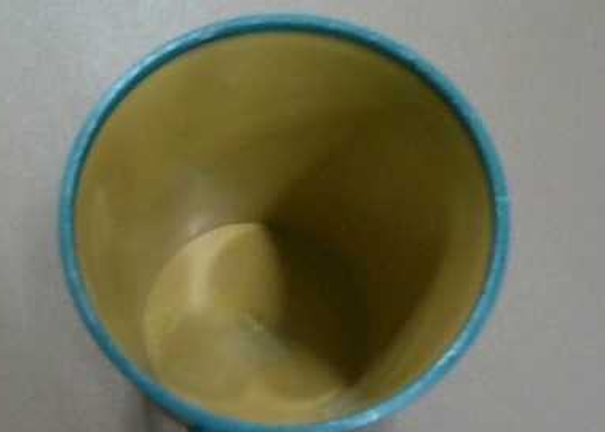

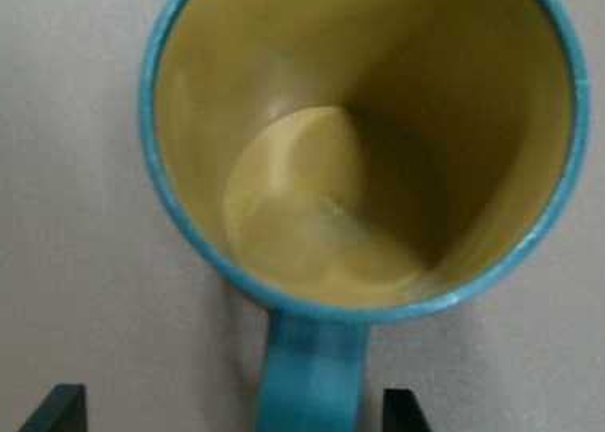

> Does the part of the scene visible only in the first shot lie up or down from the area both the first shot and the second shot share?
Up.
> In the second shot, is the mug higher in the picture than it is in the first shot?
Yes.
